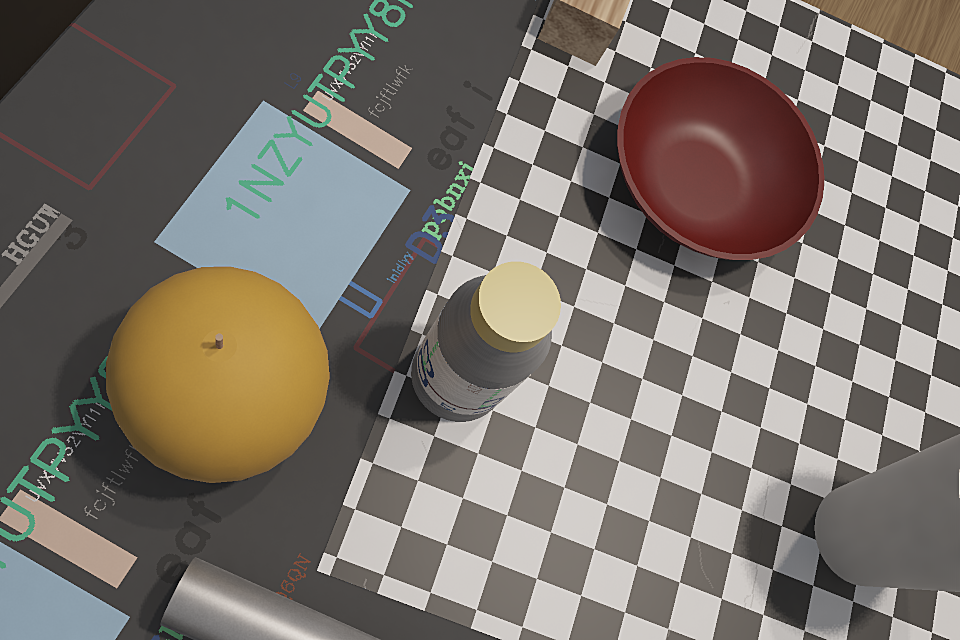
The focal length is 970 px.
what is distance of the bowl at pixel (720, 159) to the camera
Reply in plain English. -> The bowl at pixel (720, 159) has a depth from the camera of 19.6 inches.
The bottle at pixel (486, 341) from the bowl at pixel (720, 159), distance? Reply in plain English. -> The straight-line distance between the bottle at pixel (486, 341) and the bowl at pixel (720, 159) is 8.4 inches.
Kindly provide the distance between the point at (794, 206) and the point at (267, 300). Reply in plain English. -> The distance from the point at (794, 206) to the point at (267, 300) is 10.6 inches.
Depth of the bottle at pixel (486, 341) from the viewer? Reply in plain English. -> In camera coordinates, the bottle at pixel (486, 341) has a depth of 13.7 inches.
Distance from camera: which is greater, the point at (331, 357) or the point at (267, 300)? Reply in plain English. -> Comparing the point at (331, 357) with the point at (267, 300), the object at greater depth is the point at (331, 357).
